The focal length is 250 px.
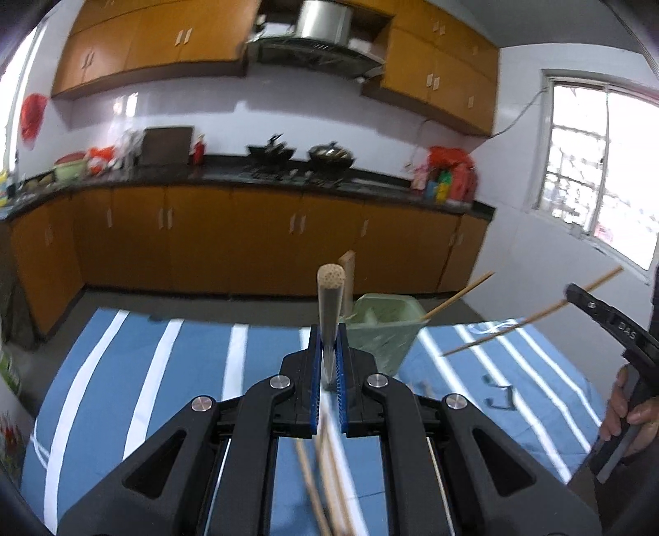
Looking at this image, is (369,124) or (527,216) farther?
(369,124)

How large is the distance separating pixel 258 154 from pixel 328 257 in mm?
766

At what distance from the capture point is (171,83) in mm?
1230

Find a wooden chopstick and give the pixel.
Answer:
(330, 305)

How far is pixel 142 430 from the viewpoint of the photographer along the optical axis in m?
0.214

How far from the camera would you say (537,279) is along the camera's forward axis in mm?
1364

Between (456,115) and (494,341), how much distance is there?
1.762 metres

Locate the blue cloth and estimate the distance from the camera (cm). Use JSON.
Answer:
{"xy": [165, 392], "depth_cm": 28.5}

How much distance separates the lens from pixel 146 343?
35.0 cm

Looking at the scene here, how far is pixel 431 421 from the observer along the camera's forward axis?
6.3cm

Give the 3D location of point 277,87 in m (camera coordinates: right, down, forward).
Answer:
(-0.370, -1.307, 1.482)

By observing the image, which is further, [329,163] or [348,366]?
[329,163]

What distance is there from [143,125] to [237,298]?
1525 mm

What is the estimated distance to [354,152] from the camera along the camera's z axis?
1854mm

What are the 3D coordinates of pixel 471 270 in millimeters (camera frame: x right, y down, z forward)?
(1257, 28, 1989)

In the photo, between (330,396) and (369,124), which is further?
(369,124)

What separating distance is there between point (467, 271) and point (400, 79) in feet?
5.344

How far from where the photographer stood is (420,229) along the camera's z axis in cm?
165.1

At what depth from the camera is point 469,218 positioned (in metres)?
1.721

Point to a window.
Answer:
(597, 173)

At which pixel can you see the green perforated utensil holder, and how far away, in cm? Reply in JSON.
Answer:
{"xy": [381, 330], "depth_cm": 32.2}
